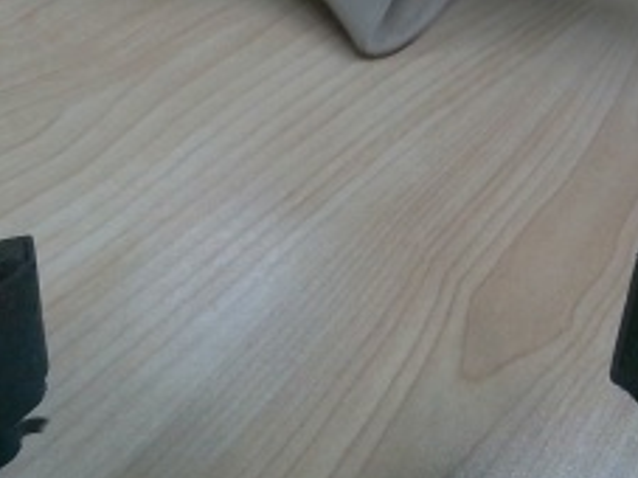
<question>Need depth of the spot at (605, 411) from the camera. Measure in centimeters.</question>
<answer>Approx. 13.9 centimetres</answer>
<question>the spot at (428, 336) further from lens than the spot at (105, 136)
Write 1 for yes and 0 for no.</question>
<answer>0</answer>
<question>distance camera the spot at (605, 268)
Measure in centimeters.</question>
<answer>Approx. 16.9 centimetres</answer>
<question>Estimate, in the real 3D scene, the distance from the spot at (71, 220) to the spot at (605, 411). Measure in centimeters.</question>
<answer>Approx. 13.3 centimetres</answer>
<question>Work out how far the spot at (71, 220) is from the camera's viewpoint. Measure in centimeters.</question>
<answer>Approx. 14.9 centimetres</answer>
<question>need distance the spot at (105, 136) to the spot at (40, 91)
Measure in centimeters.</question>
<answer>Approx. 2.9 centimetres</answer>
